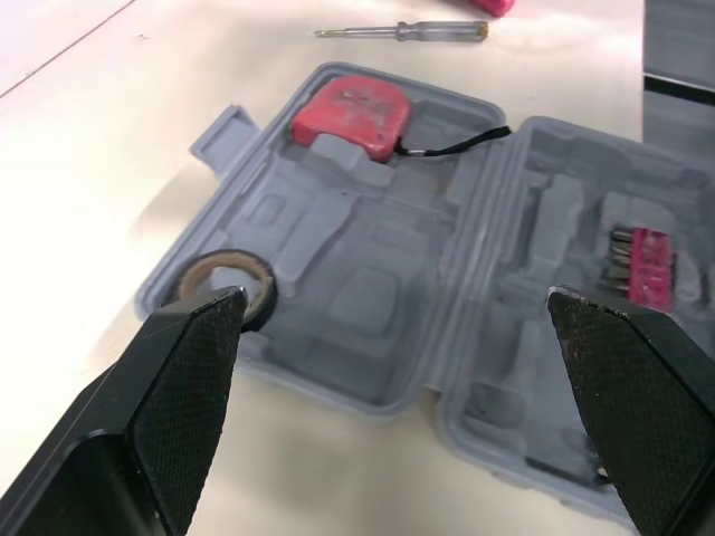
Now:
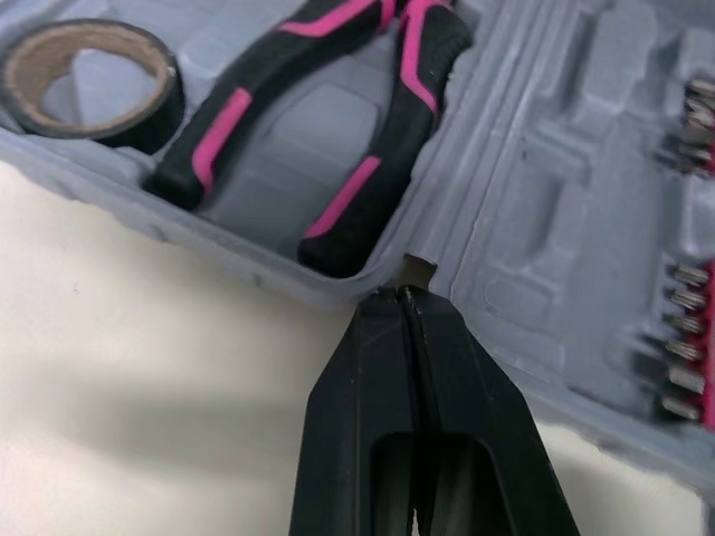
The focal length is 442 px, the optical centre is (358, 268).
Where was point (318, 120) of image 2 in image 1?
[360, 295]
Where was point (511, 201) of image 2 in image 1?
[489, 338]
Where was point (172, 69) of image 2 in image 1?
[271, 278]
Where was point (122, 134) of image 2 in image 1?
[247, 323]
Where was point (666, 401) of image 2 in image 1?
[599, 469]
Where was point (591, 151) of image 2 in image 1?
[544, 293]
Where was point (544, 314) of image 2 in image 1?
[517, 414]
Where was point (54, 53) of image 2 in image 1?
[201, 274]
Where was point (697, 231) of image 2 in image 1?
hidden
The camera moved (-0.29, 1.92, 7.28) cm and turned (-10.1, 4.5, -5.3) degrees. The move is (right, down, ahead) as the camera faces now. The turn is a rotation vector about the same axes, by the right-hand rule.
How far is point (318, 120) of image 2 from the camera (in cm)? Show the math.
Same point in image 1: (360, 295)
Lens distortion: small
Without the rotation = (360, 295) rotated by (10.1, -4.5, 5.3) degrees = (326, 215)
Shift in y = 215 - 120 = 95 px
Pixels from centre = 215 - 268 = -53 px
Depth = (focal length * move down - pixels from centre * move ahead) / shift = (442 * 1.92 - (-53) * 7.28) / 95 = (848.64 - (-385.84)) / 95 = 1234.48 / 95 = 13.0 cm
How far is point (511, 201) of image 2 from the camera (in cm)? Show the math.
Same point in image 1: (489, 338)
Lens distortion: small
Without the rotation = (489, 338) rotated by (10.1, -4.5, 5.3) degrees = (447, 269)
Shift in y = 269 - 201 = 68 px
Pixels from centre = 269 - 268 = 1 px
Depth = (focal length * move down - pixels from centre * move ahead) / shift = (442 * 1.92 - 1 * 7.28) / 68 = (848.64 - 7.28) / 68 = 841.36 / 68 = 12.4 cm
